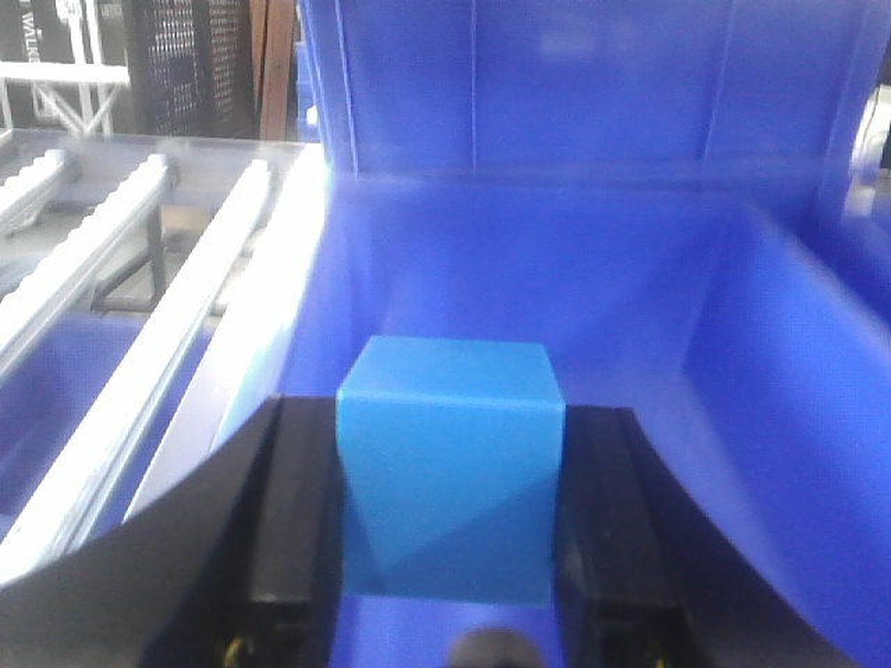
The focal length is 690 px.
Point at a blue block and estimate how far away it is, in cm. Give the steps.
Location: (450, 425)
Edges: (344, 464), (557, 475)
Size in the image = sqrt((557 - 344)**2 + (475 - 464)**2) = 213 px
Actual size ~ 3.2 cm
Depth = focal length * actual size / size in the image = 690 * 3.2 / 213 = 10.4 cm
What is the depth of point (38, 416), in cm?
104.2
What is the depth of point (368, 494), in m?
0.108
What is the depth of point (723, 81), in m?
0.541
